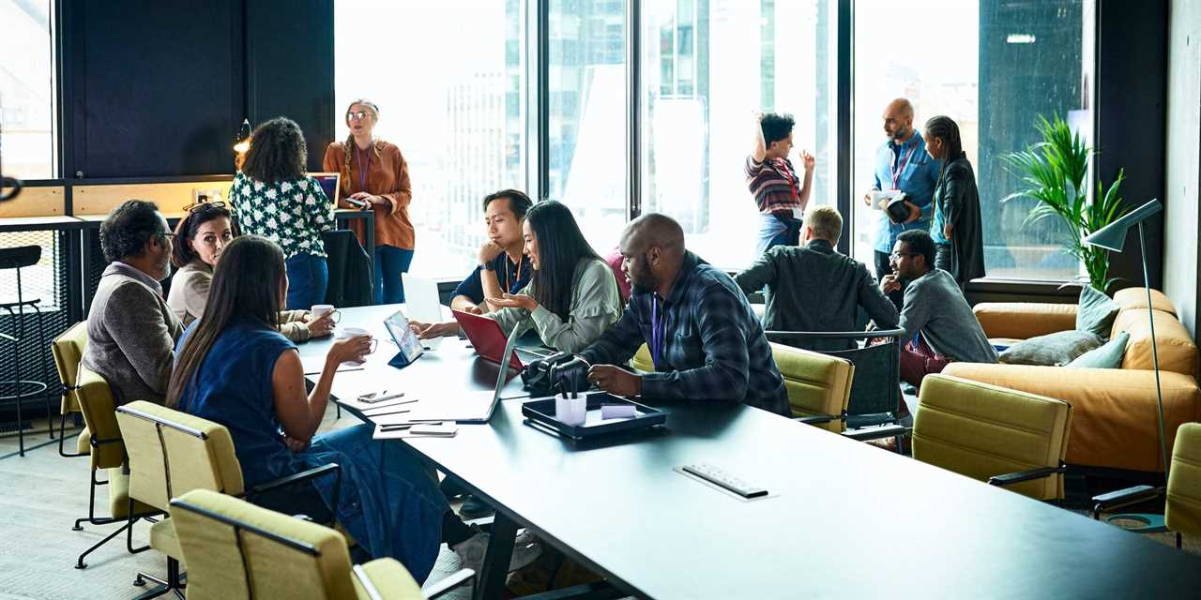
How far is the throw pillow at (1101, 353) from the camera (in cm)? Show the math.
Edges: (1066, 367), (1128, 332)
Physical span ≈ 31.7 cm
Apparent span = √((1128 - 1066)² + (367 - 332)²) = 71 px
Focal length ≈ 1140 px
Depth = focal length · physical span / apparent span = 1140 · 31.7 / 71 = 509.0 cm
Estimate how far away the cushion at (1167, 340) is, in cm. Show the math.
Edges: (1112, 336), (1189, 336)
Physical span ≈ 33.2 cm
Apparent span = 1189 - 1112 = 77 px
Depth = focal length · physical span / apparent span = 1140 · 33.2 / 77 = 491.5 cm
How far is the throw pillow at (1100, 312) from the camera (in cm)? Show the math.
Edges: (1103, 291), (1087, 332)
Physical span ≈ 23.8 cm
Apparent span = √((1103 - 1087)² + (332 - 291)²) = 44 px
Depth = focal length · physical span / apparent span = 1140 · 23.8 / 44 = 616.6 cm
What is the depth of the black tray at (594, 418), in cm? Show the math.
Edges: (528, 421), (655, 407)
Physical span ≈ 33.7 cm
Apparent span = √((655 - 528)² + (421 - 407)²) = 128 px
Depth = focal length · physical span / apparent span = 1140 · 33.7 / 128 = 300.1 cm
